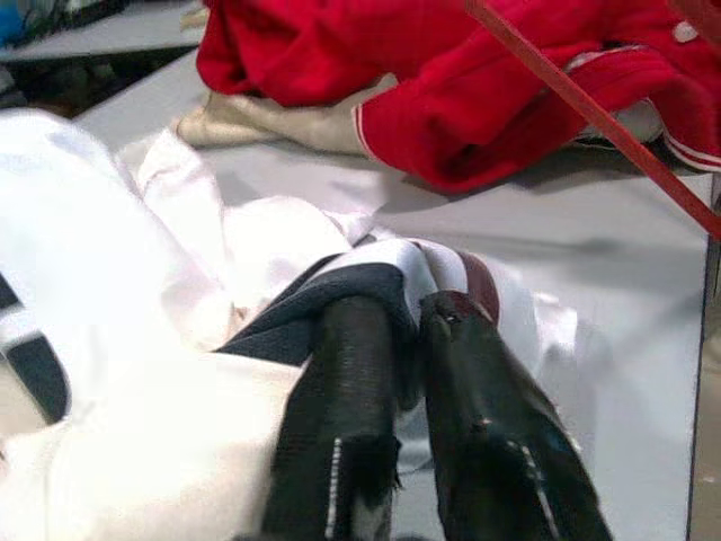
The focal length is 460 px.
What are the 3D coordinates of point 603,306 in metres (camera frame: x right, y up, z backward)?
(0.114, -0.017, -0.215)

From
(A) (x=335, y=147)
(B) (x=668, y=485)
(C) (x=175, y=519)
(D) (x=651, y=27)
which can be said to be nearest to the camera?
(C) (x=175, y=519)

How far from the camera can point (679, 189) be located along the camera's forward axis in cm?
20.4

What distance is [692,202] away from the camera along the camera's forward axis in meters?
0.21

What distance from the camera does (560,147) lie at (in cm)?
30.5

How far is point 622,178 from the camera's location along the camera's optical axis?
0.896ft

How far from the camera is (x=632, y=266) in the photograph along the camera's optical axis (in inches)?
8.96

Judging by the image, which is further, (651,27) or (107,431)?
(651,27)

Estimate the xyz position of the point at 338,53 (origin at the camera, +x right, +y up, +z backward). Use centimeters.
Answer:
(-1.8, 16.8, -35.0)

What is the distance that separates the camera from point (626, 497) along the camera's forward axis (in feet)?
0.52

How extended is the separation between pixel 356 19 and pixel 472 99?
11.0cm

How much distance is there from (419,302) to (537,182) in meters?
0.23

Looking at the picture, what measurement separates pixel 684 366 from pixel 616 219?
9.4 centimetres

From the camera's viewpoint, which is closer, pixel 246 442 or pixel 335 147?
pixel 246 442

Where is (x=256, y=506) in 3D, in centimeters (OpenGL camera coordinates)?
(-1.5, -3.4, -6.6)

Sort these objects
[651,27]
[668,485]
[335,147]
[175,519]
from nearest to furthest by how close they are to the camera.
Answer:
[175,519] < [668,485] < [651,27] < [335,147]

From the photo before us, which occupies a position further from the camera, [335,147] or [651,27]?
[335,147]

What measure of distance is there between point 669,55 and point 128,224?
11.87 inches

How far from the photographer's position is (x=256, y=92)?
0.43m

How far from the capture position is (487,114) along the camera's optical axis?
25.6 cm

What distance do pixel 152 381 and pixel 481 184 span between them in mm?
256

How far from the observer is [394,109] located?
10.80 inches

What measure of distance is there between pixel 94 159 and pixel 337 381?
0.815 feet
